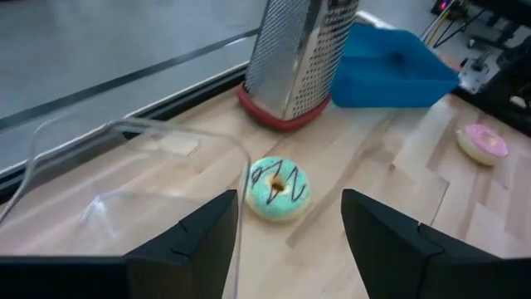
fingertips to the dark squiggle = 19.5 cm
